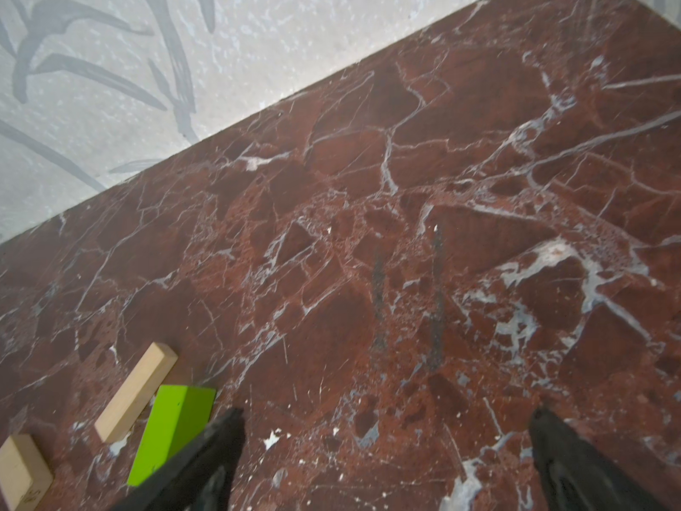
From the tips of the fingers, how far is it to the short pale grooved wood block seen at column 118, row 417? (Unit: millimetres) ~287 mm
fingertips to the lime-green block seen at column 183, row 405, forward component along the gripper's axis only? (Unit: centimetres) ~9 cm
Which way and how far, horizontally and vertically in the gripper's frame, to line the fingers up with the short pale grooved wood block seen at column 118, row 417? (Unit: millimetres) Left by 228 mm; down by 140 mm
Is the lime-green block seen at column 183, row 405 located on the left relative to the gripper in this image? Yep
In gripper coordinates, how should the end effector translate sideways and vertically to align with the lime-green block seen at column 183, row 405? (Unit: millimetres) Left by 149 mm; down by 103 mm
